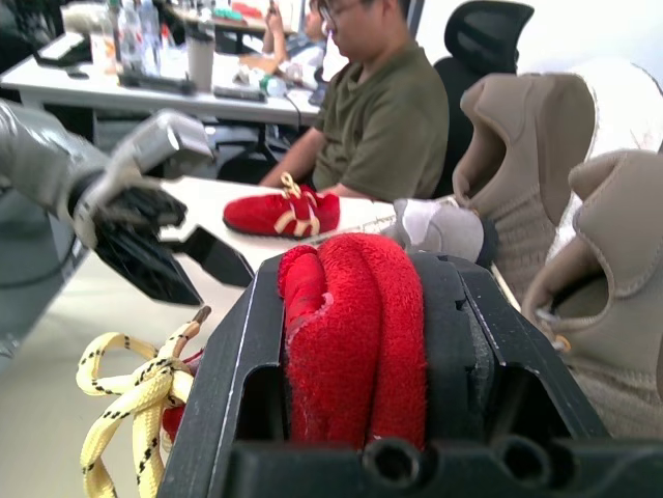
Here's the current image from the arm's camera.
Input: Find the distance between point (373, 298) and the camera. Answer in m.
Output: Point (373, 298) sits about 0.062 metres away.
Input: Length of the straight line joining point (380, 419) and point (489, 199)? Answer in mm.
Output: About 238 millimetres apart.
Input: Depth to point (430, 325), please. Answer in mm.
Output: I'd say 63 millimetres.
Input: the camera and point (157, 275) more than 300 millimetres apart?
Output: no
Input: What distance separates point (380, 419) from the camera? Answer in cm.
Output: The camera is 5.7 centimetres from point (380, 419).
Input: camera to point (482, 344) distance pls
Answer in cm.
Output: Around 6.3 centimetres.
